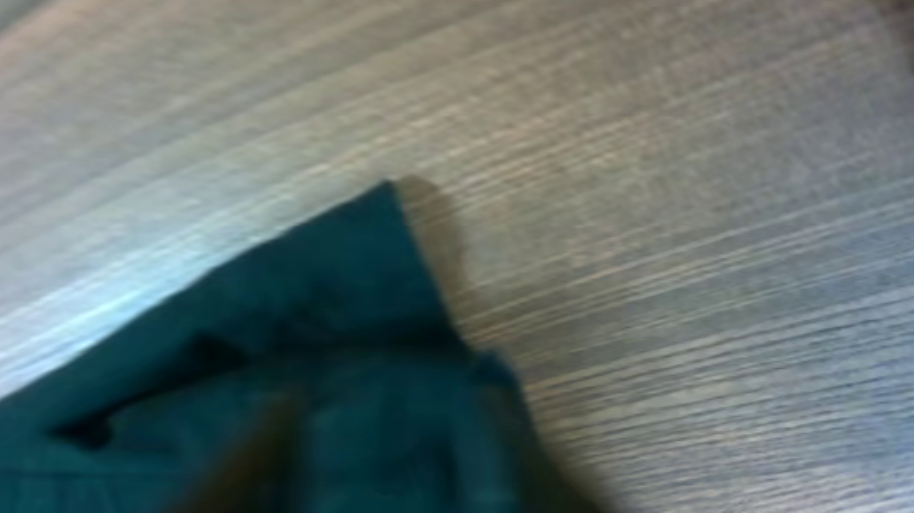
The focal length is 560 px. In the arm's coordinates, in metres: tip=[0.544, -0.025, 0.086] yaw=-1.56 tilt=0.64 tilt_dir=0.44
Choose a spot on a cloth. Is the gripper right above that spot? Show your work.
Cloth: at (312, 318)
Going straight down, the gripper lands at: (481, 349)
Error right in the picture ≈ -0.059 m
Error up in the picture ≈ 0.009 m
Picture right, in the arm's axes = (cos(yaw), sin(yaw)) = (cos(-1.56), sin(-1.56)) = (0.011, -1.000)
Picture up, in the arm's axes = (-sin(yaw), cos(yaw)) = (1.000, 0.011)
Move = error right * picture right + error up * picture up = -0.059 * (0.011, -1.000) + 0.009 * (1.000, 0.011) = (0.008, 0.059) m
Target = tip + move = (0.544, -0.025) + (0.008, 0.059) = (0.552, 0.034) m
Length of the move = sqrt(0.008^2 + 0.059^2) = 0.060 m
Lined up (within 0.02 m)? 0.060 >= 0.02, so no
